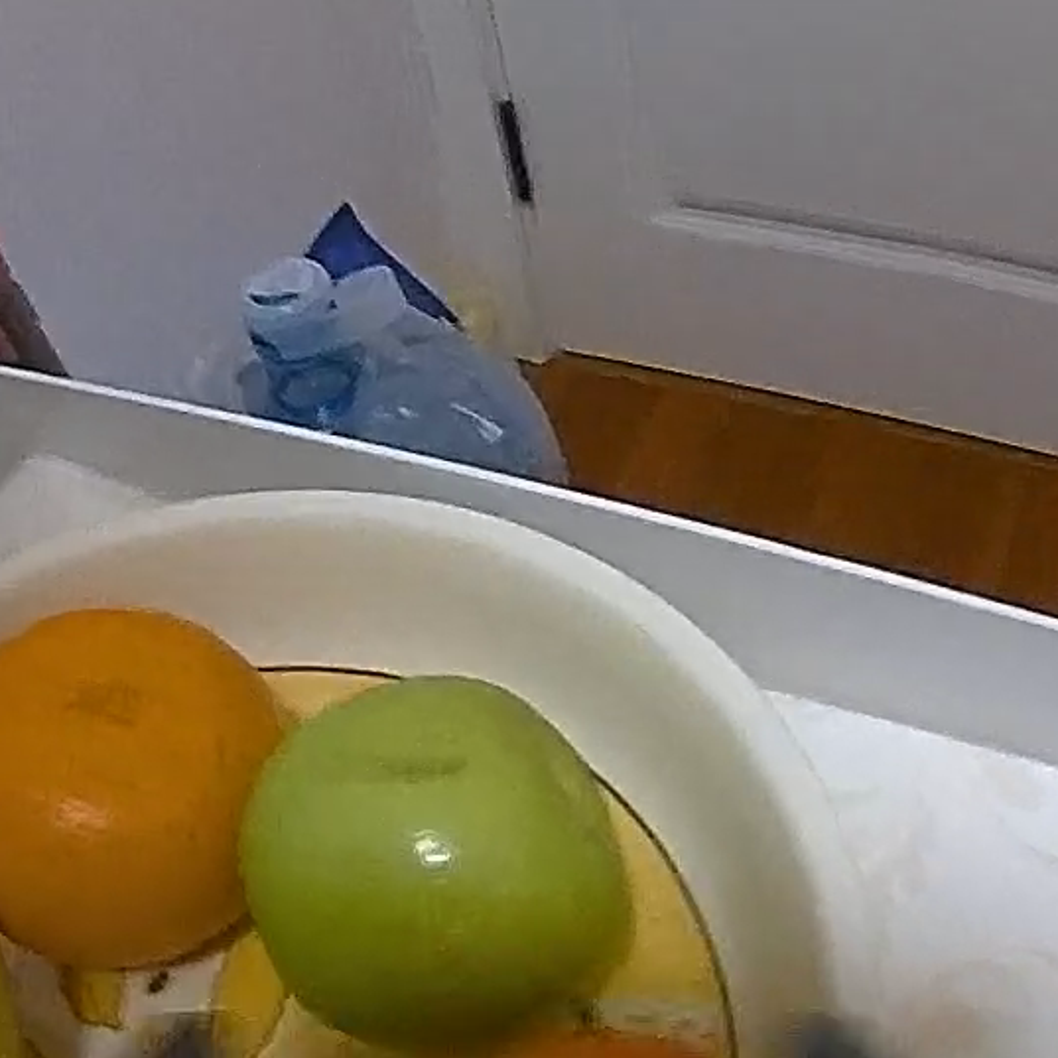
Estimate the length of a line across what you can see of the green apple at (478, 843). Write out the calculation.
True size ≈ 5.0 cm
Endpoints: (262, 942), (597, 789)
Apparent size = √((597 − 262)² + (942 − 789)²) = 368 px
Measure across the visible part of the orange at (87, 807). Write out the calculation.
True size ≈ 5.5 cm
Endpoints: (55, 962), (130, 611)
Apparent size = √((130 − 55)² + (962 − 611)²) = 359 px
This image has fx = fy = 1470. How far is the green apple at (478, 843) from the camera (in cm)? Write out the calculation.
Depth = focal length × true size / apparent size = 1470 × 5.0 / 368 = 20.0 cm
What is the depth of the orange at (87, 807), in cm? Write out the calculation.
Depth = focal length × true size / apparent size = 1470 × 5.5 / 359 = 22.5 cm
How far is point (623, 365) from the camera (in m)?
1.47
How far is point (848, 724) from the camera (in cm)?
23.9
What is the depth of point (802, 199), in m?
1.20
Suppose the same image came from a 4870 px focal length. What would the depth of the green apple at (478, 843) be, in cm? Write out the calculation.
Depth = focal length × true size / apparent size = 4870 × 5.0 / 368 = 66.2 cm
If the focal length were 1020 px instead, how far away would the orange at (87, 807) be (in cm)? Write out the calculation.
Depth = focal length × true size / apparent size = 1020 × 5.5 / 359 = 15.6 cm
